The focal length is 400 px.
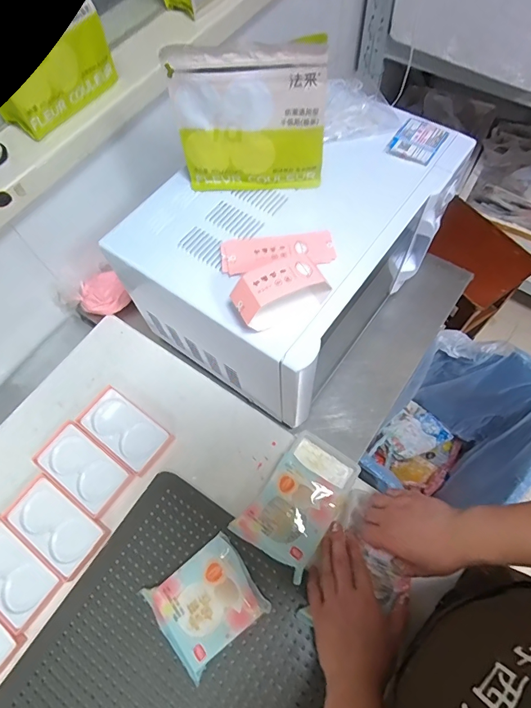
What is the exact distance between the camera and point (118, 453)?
63.9 centimetres

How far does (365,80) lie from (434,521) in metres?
1.291

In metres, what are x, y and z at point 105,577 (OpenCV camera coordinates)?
(-0.229, 0.320, 0.577)

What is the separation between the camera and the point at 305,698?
503mm

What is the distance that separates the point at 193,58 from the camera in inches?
16.81

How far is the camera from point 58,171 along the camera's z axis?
0.622 metres

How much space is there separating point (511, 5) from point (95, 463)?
1249mm

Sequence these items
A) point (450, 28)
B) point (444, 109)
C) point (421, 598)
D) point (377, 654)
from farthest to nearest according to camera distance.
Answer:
point (444, 109)
point (450, 28)
point (421, 598)
point (377, 654)

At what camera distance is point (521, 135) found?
1424 millimetres

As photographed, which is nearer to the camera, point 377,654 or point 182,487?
point 377,654

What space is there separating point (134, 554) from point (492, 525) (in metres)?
0.475

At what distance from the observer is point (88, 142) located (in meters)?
0.647

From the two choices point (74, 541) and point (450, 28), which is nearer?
point (74, 541)

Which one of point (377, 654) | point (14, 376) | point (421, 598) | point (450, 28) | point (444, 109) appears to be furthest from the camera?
point (444, 109)

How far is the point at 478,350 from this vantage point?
1068 mm

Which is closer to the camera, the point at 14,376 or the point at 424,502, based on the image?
the point at 424,502

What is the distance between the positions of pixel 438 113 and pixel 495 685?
1.609 meters

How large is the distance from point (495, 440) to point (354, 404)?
655mm

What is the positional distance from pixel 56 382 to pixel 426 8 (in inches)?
47.70

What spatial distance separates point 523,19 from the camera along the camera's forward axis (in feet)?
2.892

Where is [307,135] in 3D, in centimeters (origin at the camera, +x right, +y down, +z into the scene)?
(5.1, -26.4, 48.6)

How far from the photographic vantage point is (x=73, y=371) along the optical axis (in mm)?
715

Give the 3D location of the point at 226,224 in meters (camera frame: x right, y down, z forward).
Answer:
(-0.051, -0.170, 0.532)
